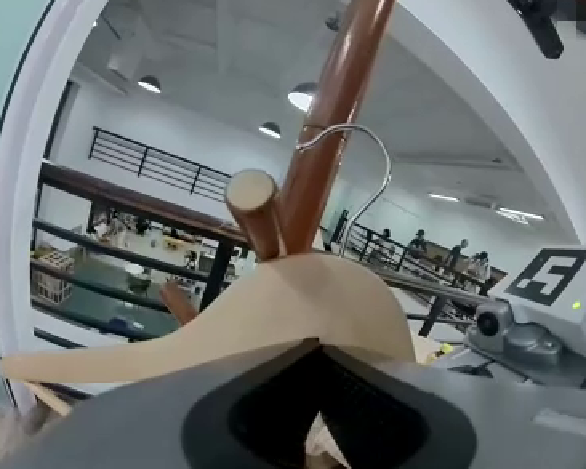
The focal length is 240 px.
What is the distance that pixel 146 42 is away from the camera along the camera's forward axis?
304.7 cm

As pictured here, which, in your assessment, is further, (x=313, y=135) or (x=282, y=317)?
(x=313, y=135)

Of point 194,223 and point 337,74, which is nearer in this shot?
point 337,74

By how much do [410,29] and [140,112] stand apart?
22.158 feet

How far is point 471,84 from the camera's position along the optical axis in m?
1.04

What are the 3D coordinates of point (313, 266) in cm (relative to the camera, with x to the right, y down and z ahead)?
(0.9, 1.5, 10.9)

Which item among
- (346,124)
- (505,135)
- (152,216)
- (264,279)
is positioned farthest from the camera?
(505,135)

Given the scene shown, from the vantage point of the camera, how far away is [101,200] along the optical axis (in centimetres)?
76.8

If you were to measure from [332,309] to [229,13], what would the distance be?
4677 millimetres

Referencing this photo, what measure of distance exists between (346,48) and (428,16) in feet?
4.38

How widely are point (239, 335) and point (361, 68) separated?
16.0 cm

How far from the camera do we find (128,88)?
16.753 ft

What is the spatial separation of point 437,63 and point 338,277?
1549 mm

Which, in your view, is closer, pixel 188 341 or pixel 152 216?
pixel 188 341

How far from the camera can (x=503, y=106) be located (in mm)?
1069

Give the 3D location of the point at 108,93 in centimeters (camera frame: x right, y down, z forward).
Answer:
(-494.8, -361.3, 501.4)

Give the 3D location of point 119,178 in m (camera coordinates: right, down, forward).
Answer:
(-4.699, -1.458, 5.749)

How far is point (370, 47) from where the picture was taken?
0.12 m

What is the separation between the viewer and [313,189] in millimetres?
134

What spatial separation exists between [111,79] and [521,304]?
7.39 meters

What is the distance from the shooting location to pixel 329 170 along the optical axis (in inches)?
5.27

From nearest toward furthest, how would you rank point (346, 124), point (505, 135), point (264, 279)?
point (264, 279)
point (346, 124)
point (505, 135)

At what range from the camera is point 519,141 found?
1265 millimetres
